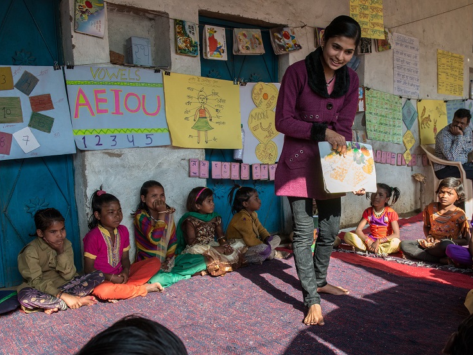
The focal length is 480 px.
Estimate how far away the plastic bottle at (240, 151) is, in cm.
488.3
